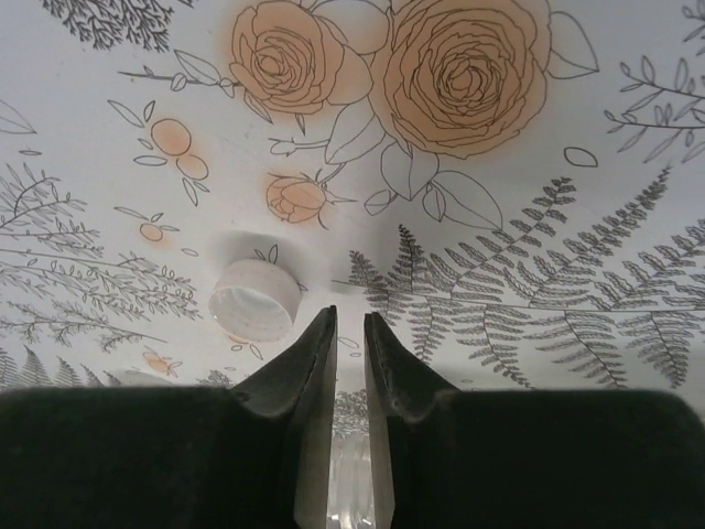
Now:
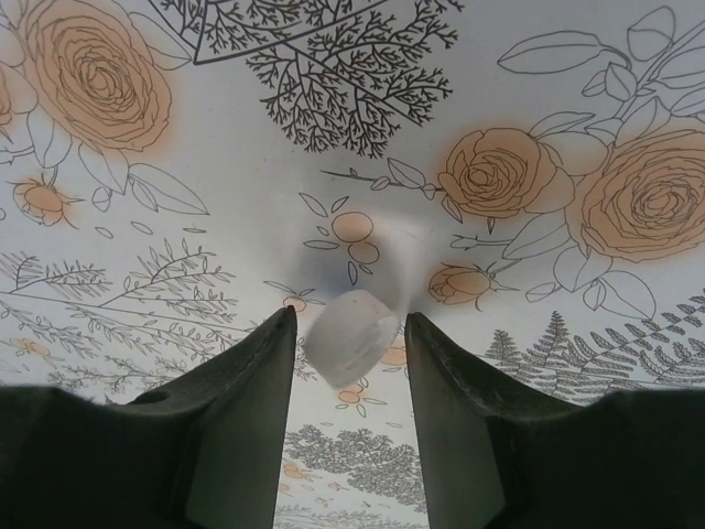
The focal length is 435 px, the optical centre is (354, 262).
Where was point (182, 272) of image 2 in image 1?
[38, 202]
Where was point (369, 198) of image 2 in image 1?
[174, 101]
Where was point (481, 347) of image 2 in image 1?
[343, 273]
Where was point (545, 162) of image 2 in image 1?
[329, 40]
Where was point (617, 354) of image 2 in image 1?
[480, 274]
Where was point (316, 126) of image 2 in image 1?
[93, 17]
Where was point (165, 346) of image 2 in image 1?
[55, 288]
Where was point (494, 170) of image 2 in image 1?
[281, 55]
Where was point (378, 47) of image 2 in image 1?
out of view
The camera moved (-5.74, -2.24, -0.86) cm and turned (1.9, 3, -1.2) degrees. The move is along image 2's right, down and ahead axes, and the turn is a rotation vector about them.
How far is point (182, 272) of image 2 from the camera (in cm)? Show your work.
Same point in image 1: (38, 202)
Lens distortion: small
Corrected for the turn = (38, 202) rotated by (-1.9, -3, 1.2) degrees = (5, 207)
Disparity in x = 5 - 182 = -177 px
Pixels from centre = 5 - 354 = -349 px
Depth = (focal length × move right - pixels from centre × move ahead) / disparity = (435 × (-5.74) - (-349) × (-0.86)) / (-177) = (-2496.9 - 300.14) / (-177) = -2797.04 / (-177) = 15.8 cm
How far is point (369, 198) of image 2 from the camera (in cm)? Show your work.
Same point in image 1: (174, 101)
Lens distortion: small
Corrected for the turn = (174, 101) rotated by (-1.9, -3, 1.2) degrees = (152, 110)
Disparity in x = 152 - 369 = -217 px
Pixels from centre = 152 - 354 = -202 px
Depth = (focal length × move right - pixels from centre × move ahead) / disparity = (435 × (-5.74) - (-202) × (-0.86)) / (-217) = (-2496.9 - 173.72) / (-217) = -2670.62 / (-217) = 12.3 cm
